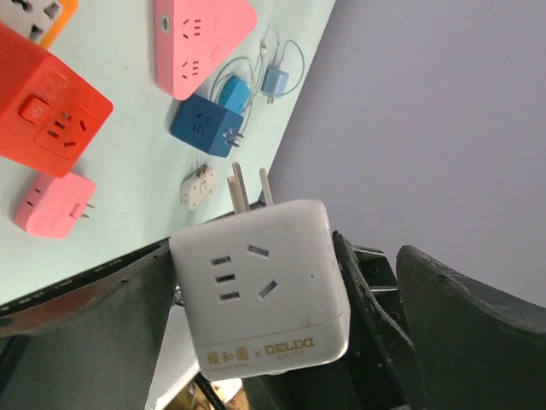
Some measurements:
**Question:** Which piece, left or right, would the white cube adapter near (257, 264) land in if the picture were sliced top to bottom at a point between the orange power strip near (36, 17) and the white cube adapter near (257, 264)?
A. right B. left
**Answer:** A. right

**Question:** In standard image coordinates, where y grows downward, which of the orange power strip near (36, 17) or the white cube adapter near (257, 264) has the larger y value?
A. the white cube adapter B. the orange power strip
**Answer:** A. the white cube adapter

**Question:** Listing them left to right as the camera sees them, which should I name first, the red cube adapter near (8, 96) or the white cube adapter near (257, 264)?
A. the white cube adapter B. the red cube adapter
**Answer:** B. the red cube adapter

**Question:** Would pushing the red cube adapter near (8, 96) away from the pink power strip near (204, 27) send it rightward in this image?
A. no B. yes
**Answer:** A. no

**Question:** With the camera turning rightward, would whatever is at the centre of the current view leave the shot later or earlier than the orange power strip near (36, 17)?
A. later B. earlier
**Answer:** A. later

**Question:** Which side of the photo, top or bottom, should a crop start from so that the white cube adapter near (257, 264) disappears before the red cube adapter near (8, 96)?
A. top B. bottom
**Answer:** B. bottom

